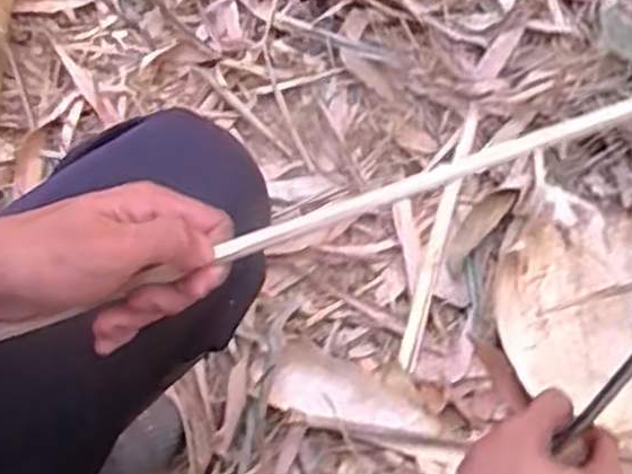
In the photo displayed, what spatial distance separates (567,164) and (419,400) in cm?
39.1

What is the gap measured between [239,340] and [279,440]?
0.12 m

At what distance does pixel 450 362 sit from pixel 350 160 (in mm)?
294

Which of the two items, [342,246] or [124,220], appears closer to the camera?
[124,220]

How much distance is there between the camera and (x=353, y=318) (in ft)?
3.09

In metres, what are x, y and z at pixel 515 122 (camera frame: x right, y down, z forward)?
(0.267, -0.153, 1.052)

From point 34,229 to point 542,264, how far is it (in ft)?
2.36

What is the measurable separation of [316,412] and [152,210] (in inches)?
20.48

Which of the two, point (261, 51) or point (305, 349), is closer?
point (305, 349)

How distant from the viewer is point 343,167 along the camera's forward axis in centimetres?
103.4

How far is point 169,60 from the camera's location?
3.473 ft

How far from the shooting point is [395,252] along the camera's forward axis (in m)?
0.98

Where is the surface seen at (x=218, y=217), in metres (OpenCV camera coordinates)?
(-0.050, -0.010, 0.411)

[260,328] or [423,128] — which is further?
[423,128]

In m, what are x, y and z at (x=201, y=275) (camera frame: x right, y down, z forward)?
(-0.057, 0.019, 0.401)

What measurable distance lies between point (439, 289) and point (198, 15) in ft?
1.63

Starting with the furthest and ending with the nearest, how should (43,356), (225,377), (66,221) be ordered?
(225,377) > (43,356) > (66,221)

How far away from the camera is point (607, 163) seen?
104.0 centimetres

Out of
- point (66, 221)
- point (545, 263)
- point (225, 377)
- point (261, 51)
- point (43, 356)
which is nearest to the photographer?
point (66, 221)

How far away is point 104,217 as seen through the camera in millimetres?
377

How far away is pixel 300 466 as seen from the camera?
2.825ft

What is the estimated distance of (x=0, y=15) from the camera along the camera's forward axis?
949 millimetres

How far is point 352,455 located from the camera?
34.06 inches
